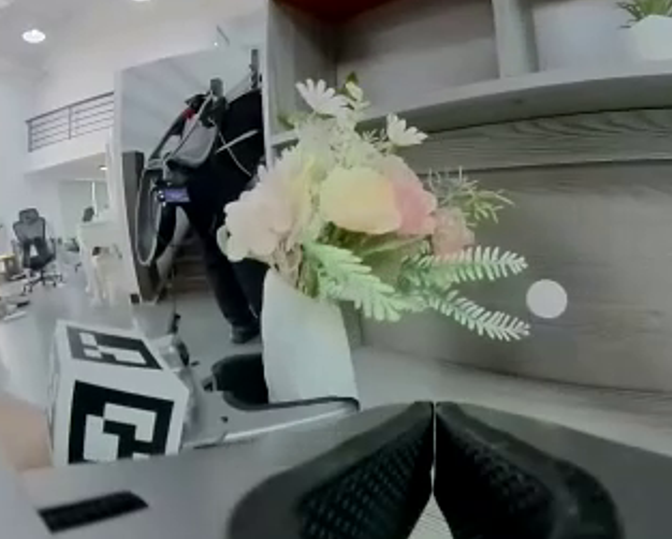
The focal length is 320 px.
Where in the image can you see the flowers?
(355, 215)

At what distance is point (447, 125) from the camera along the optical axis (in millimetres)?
342

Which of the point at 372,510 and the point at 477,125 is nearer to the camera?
the point at 372,510

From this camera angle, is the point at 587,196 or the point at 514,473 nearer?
the point at 514,473

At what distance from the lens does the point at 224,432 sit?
0.187 m

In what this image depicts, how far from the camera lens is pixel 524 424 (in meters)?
0.082

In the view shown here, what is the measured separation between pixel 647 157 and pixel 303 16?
0.500 m

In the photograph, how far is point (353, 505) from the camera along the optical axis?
0.073 m

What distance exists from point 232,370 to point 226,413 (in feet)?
0.222

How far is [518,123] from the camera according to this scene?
0.304 meters

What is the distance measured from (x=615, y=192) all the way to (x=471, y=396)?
0.980ft

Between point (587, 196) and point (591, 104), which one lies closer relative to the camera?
point (591, 104)

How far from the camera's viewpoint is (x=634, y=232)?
243mm

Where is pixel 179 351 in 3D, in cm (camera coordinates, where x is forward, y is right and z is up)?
(22.2, -10.7, -5.4)

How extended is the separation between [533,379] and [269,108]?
499mm

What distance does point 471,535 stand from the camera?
3.17 inches

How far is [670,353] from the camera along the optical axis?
0.759 feet

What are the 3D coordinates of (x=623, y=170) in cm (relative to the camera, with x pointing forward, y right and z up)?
(23.7, 28.9, 10.4)
